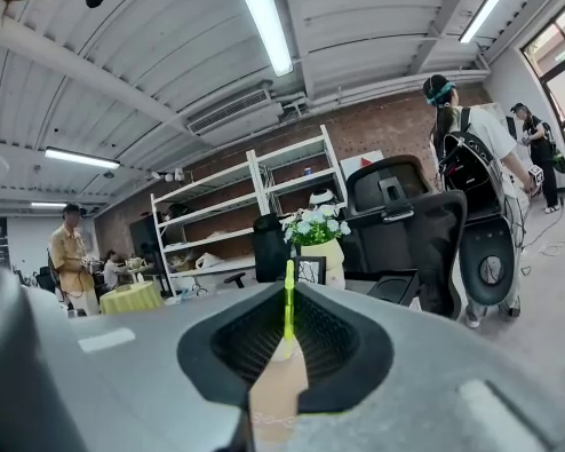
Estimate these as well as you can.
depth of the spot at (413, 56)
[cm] The spot at (413, 56) sits about 143 centimeters away.
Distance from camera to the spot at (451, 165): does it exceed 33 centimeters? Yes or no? Yes.
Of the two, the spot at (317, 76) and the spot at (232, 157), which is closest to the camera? The spot at (317, 76) is nearer.
